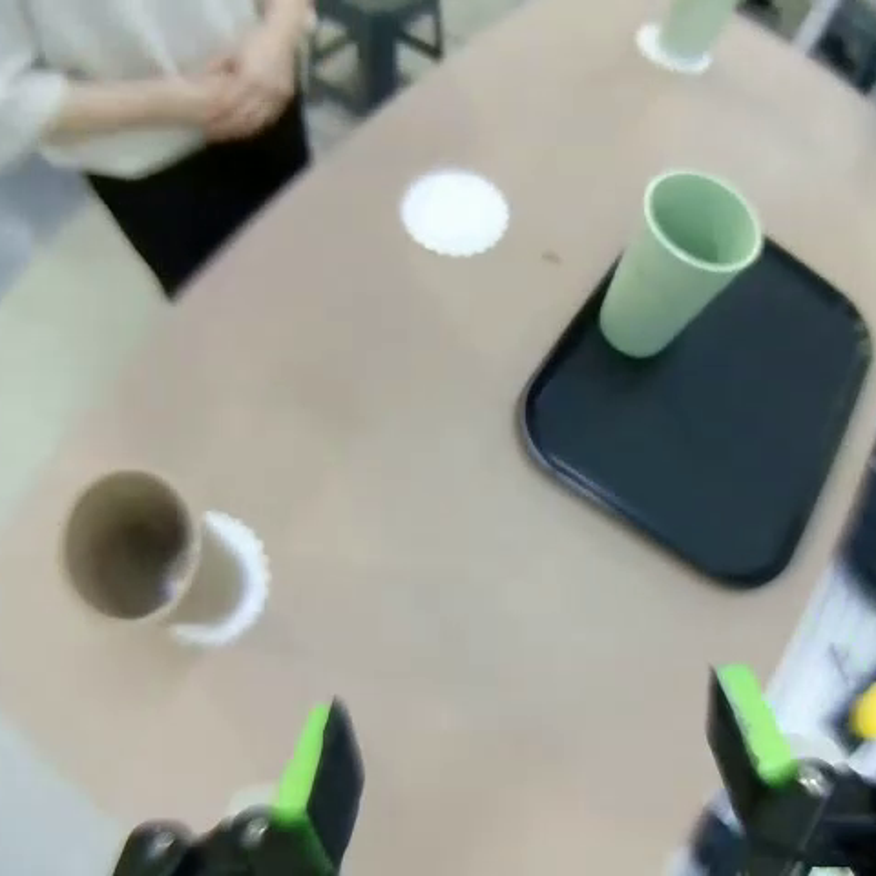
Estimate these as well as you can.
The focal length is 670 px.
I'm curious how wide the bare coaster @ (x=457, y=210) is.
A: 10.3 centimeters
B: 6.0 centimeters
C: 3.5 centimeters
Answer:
A: 10.3 centimeters
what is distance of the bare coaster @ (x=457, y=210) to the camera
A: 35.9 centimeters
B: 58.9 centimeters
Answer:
B: 58.9 centimeters
